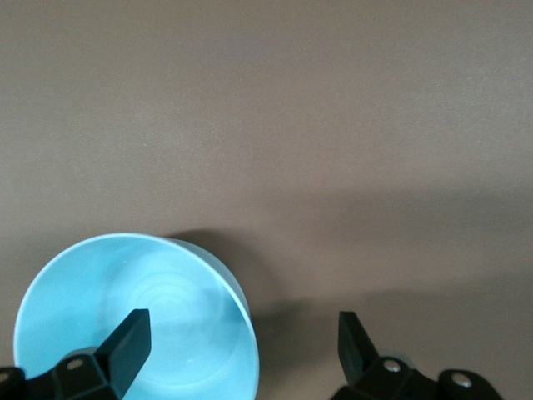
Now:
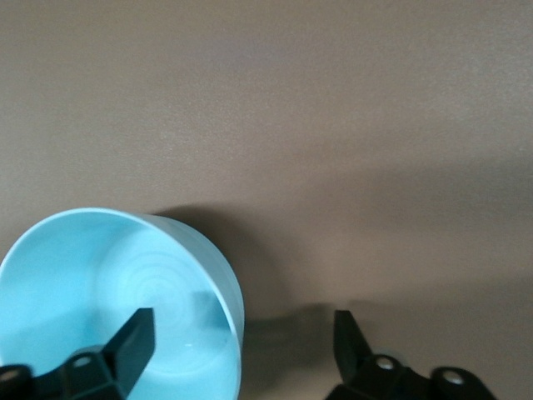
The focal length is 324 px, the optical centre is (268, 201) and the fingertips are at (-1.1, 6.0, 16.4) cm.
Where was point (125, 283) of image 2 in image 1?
[135, 301]
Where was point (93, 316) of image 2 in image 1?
[102, 330]
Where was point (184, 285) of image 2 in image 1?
[193, 301]
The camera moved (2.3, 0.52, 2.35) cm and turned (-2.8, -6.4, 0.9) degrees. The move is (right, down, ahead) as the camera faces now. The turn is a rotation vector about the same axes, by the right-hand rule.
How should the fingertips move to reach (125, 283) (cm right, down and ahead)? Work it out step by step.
Match in image 1: (135, 301)
Lens distortion: small
Corrected for the turn = (135, 301) rotated by (2.8, 6.4, -0.9) degrees = (178, 282)
Disparity in x = 178 - 125 = 53 px
Pixels from centre = 178 - 268 = -90 px
Depth = (focal length · move right - pixels from centre · move ahead) / disparity = (324 · 2.3 - (-90) · 2.35) / 53 = (745.2 - (-211.5)) / 53 = 956.7 / 53 = 18.1 cm
Right of the camera ≈ -8.1 cm
Down from the camera ≈ 4.7 cm
Offset = (right, down, depth) - fingertips = (-8.1, 4.7, 18.1) - (-1.1, 6.0, 16.4) = (-7.0, -1.3, 1.7) cm
Is that point where the fingertips would close? no
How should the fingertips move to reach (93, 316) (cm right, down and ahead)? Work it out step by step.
Match in image 1: (102, 330)
Lens distortion: small
Corrected for the turn = (102, 330) rotated by (2.8, 6.4, -0.9) degrees = (150, 308)
Disparity in x = 150 - 93 = 57 px
Pixels from centre = 150 - 268 = -118 px
Depth = (focal length · move right - pixels from centre · move ahead) / disparity = (324 · 2.3 - (-118) · 2.35) / 57 = (745.2 - (-277.3)) / 57 = 1022.5 / 57 = 17.9 cm
Right of the camera = (x - centre x) · depth / focal length = (93 - 268) · 17.9 / 324 = -9.7 cm
Down from the camera = (y - centre y) · depth / focal length = (316 - 201) · 17.9 / 324 = 6.4 cm
Offset = (right, down, depth) - fingertips = (-9.7, 6.4, 17.9) - (-1.1, 6.0, 16.4) = (-8.6, 0.4, 1.5) cm
Is that point where the fingertips would close? no
